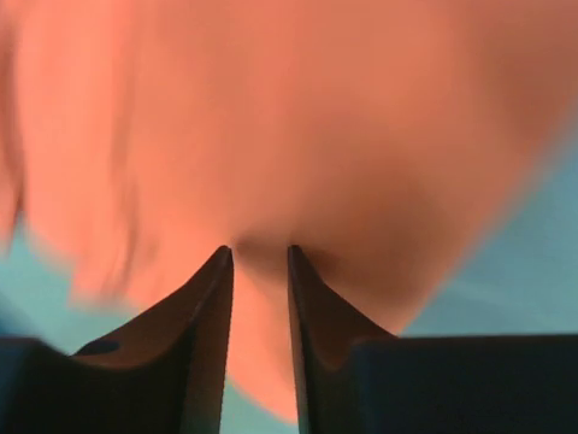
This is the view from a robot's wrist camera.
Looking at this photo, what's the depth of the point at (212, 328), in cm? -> 11.1
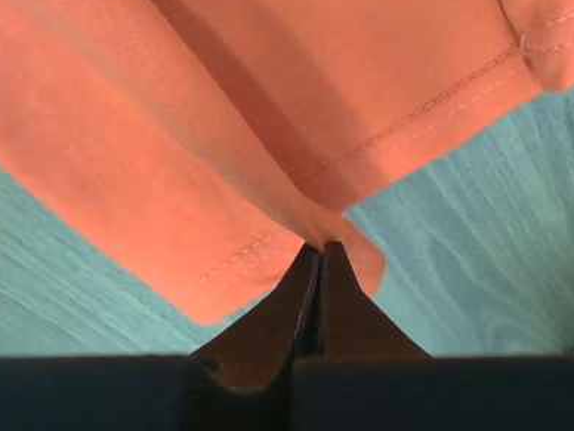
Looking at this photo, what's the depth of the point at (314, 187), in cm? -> 18.2
